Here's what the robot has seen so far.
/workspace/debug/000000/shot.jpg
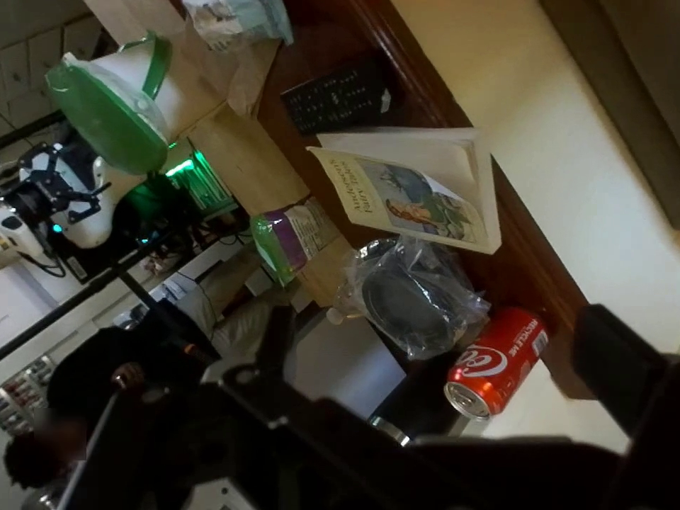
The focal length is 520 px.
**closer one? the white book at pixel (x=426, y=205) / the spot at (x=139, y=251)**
the white book at pixel (x=426, y=205)

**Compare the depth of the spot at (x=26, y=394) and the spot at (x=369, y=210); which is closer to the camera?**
the spot at (x=369, y=210)

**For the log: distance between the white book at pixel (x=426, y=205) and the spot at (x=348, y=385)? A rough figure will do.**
2418 mm

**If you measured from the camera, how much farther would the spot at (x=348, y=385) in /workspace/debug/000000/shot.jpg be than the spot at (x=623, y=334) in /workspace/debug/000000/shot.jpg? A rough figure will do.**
2684 mm

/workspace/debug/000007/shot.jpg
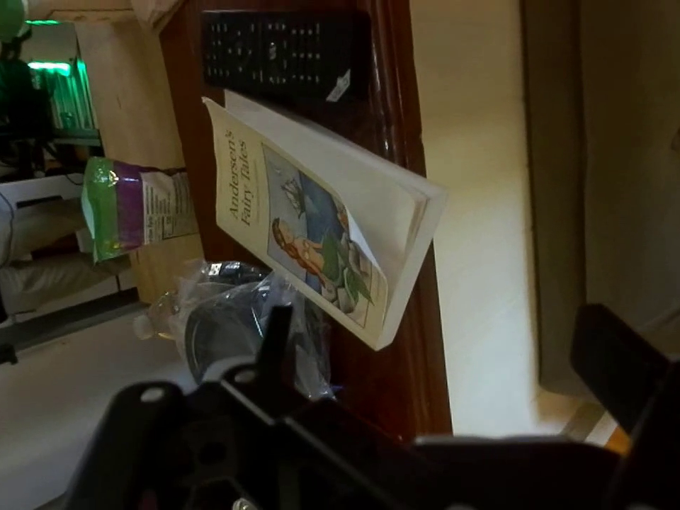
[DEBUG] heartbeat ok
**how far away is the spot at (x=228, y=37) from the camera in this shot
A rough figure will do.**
383 mm

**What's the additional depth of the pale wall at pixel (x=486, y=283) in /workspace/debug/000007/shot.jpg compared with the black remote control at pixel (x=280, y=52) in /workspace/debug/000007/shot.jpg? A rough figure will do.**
266 mm

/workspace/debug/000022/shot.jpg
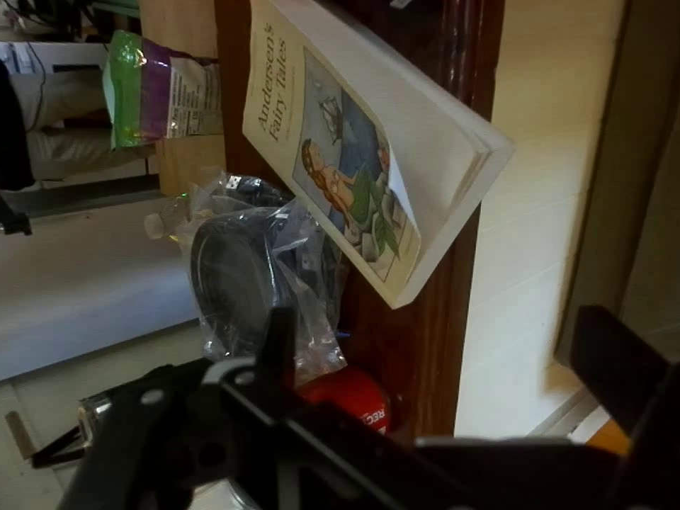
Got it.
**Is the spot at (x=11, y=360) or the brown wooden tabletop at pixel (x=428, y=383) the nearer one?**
the brown wooden tabletop at pixel (x=428, y=383)

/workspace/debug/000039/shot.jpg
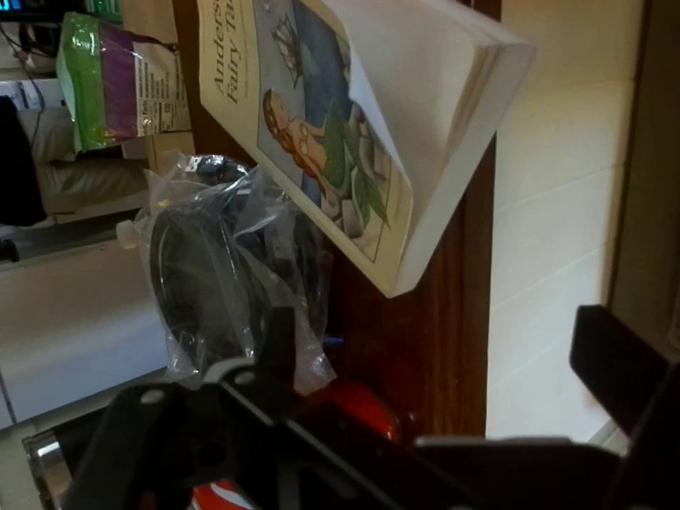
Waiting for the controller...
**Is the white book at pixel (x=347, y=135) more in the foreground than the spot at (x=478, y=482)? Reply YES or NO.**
NO

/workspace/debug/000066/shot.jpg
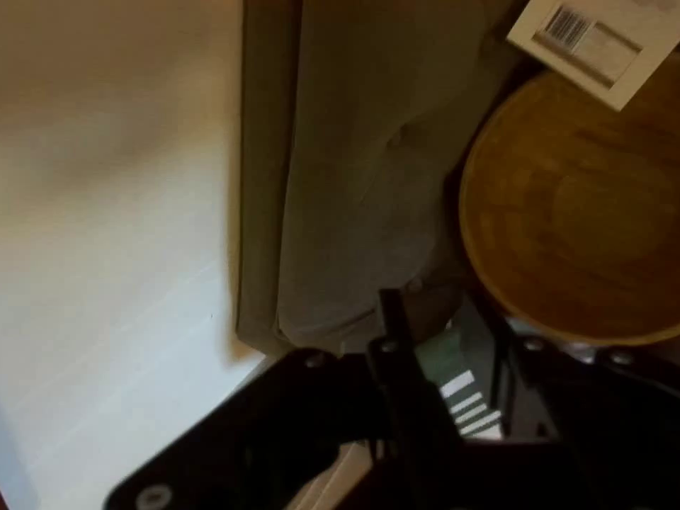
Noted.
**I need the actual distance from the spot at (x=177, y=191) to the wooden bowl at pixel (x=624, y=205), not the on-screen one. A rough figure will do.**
457 mm

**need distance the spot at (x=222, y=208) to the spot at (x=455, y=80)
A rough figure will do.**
282 mm

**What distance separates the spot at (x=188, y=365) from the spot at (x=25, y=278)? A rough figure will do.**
290 mm

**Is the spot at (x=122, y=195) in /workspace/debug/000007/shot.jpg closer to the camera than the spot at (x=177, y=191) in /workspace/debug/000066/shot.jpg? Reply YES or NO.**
NO

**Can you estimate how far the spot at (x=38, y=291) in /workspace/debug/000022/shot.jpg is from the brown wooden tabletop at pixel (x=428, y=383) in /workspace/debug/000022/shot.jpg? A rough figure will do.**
2341 mm

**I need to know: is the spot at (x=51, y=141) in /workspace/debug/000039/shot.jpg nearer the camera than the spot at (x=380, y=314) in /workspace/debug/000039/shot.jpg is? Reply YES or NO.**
NO

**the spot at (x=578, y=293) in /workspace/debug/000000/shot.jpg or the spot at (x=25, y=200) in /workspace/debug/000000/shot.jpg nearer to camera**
the spot at (x=578, y=293) in /workspace/debug/000000/shot.jpg

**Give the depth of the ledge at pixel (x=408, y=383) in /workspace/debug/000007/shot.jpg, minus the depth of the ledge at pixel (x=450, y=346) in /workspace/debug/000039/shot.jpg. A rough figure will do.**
119 mm

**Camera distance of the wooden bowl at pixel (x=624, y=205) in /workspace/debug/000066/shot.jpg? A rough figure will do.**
542 mm

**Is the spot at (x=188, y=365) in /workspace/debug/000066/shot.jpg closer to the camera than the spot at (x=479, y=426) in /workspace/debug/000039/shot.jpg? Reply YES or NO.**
NO

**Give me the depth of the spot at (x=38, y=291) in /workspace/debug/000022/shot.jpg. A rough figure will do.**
2260 mm

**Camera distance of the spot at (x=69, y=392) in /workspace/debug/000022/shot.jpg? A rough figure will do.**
2314 mm

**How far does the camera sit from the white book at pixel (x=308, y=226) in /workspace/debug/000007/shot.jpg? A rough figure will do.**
371 mm

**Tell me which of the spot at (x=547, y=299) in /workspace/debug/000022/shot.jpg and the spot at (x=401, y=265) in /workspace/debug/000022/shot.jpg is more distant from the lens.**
the spot at (x=547, y=299) in /workspace/debug/000022/shot.jpg

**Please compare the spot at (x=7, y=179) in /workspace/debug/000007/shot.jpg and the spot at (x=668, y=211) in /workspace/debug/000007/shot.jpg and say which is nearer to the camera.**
the spot at (x=668, y=211) in /workspace/debug/000007/shot.jpg

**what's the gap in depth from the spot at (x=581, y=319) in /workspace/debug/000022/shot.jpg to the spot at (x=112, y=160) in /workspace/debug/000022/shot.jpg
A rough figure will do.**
2078 mm

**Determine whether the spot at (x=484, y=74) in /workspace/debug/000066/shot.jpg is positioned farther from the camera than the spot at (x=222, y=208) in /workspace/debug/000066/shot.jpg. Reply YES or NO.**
NO

